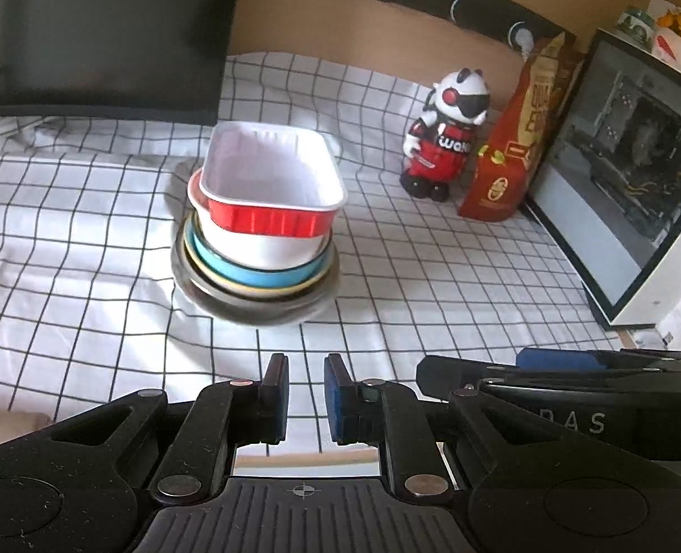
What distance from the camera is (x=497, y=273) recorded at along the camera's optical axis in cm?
65.3

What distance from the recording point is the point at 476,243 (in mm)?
697

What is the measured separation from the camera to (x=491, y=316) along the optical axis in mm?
583

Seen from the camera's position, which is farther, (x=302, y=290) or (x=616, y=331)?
(x=616, y=331)

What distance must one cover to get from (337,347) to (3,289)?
39.6 centimetres

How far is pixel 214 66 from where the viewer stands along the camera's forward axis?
1.586 ft

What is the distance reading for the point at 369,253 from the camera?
593mm

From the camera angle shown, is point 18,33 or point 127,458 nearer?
point 127,458

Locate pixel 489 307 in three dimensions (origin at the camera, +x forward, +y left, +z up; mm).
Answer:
(593, -221, -46)

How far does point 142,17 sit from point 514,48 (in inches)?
24.24

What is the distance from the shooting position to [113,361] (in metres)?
0.365

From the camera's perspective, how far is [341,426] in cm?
10.9

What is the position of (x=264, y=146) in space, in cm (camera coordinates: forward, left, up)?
(42.3, 7.9, 13.7)

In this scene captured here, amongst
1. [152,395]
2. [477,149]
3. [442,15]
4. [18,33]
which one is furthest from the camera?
[477,149]

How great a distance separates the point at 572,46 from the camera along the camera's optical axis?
0.646m

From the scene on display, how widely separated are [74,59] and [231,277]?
383 millimetres

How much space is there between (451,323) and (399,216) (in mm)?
214

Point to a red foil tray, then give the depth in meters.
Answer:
[272, 178], 0.432 meters

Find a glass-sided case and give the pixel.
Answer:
(637,173)
